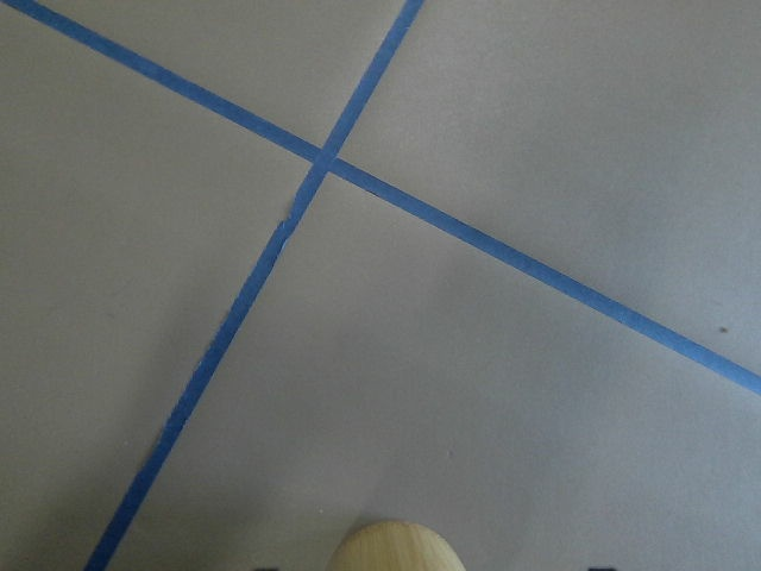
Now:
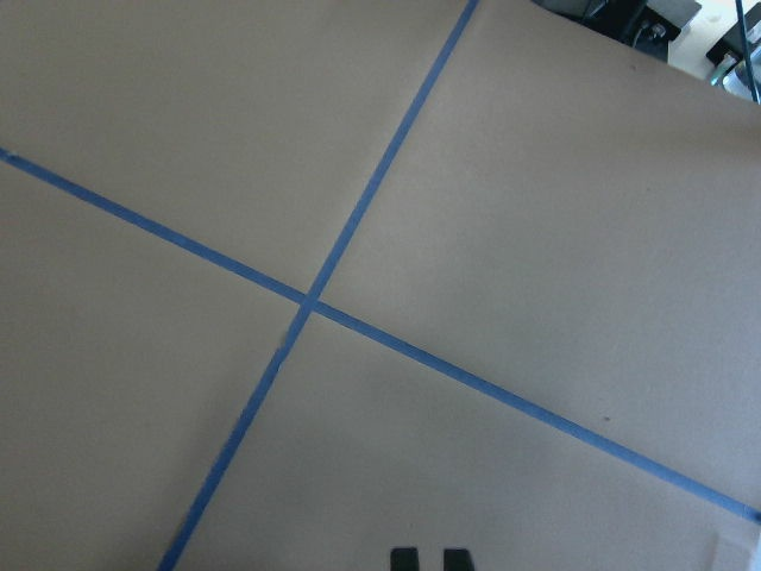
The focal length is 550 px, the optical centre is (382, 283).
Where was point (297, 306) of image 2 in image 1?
[309, 164]
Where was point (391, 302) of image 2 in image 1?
[437, 163]
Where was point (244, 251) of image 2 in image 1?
[236, 86]
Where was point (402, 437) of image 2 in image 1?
[444, 343]
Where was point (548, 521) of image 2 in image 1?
[632, 458]
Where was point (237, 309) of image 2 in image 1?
[227, 166]
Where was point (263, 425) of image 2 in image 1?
[261, 320]
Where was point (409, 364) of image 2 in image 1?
[458, 248]
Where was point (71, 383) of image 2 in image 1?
[12, 257]
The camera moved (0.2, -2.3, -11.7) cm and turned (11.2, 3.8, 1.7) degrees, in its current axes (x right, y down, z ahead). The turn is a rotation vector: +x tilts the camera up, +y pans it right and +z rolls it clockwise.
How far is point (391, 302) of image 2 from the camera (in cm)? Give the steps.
In image 1: (437, 163)
Lens distortion: small
Corrected for the turn = (437, 163) rotated by (-11.2, -3.8, -1.7) degrees = (397, 272)
Disparity in y = 272 − 302 = -30 px
Pixels from centre = 272 − 283 = -11 px
Depth = (focal length × move down − pixels from centre × move ahead) ÷ disparity = (550 × (-2.3) − (-11) × (-11.7)) ÷ (-30) = (-1265 − 128.7) ÷ (-30) = -1393.7 ÷ (-30) = 46.5 cm
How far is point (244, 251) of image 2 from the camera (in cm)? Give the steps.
In image 1: (236, 86)
Lens distortion: small
Corrected for the turn = (236, 86) rotated by (-11.2, -3.8, -1.7) degrees = (200, 203)
Disparity in y = 203 − 251 = -48 px
Pixels from centre = 203 − 283 = -80 px
Depth = (focal length × move down − pixels from centre × move ahead) ÷ disparity = (550 × (-2.3) − (-80) × (-11.7)) ÷ (-48) = (-1265 − 936) ÷ (-48) = -2201 ÷ (-48) = 45.9 cm
